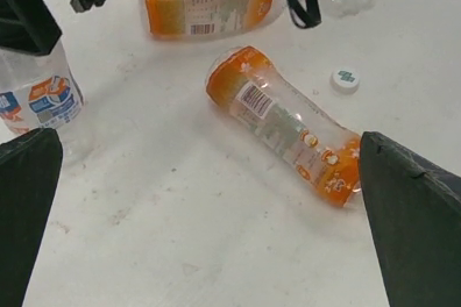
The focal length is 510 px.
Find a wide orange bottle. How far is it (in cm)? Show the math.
Pixel: (250, 91)
Endpoints: (268, 146), (309, 100)
Size in the image = √((309 − 268)² + (146 − 100)²) = 62 px
Physical size ≈ 5.7 cm
Depth = focal length × physical size / size in the image = 510 × 5.7 / 62 = 46.9 cm
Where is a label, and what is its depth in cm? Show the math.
Pixel: (44, 105)
Endpoints: (2, 117), (80, 94)
Size in the image = √((80 − 2)² + (117 − 94)²) = 81 px
Physical size ≈ 6.2 cm
Depth = focal length × physical size / size in the image = 510 × 6.2 / 81 = 39.0 cm
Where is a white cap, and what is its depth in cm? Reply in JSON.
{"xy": [346, 77], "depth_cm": 54.7}
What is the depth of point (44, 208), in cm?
13.8
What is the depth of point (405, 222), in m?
0.11
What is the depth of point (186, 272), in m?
0.42
